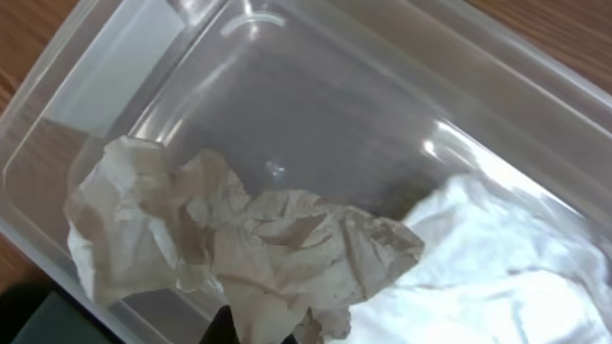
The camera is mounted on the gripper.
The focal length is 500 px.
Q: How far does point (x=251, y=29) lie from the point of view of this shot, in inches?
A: I'd estimate 11.8 in.
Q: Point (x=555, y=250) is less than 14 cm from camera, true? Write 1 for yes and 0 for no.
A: 0
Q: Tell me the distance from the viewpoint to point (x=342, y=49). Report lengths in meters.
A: That's 0.300 m.
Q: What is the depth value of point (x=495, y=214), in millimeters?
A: Its depth is about 228 mm.
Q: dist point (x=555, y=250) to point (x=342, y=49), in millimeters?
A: Roughly 156 mm in a straight line.
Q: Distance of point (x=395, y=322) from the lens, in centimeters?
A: The depth is 25.3 cm.
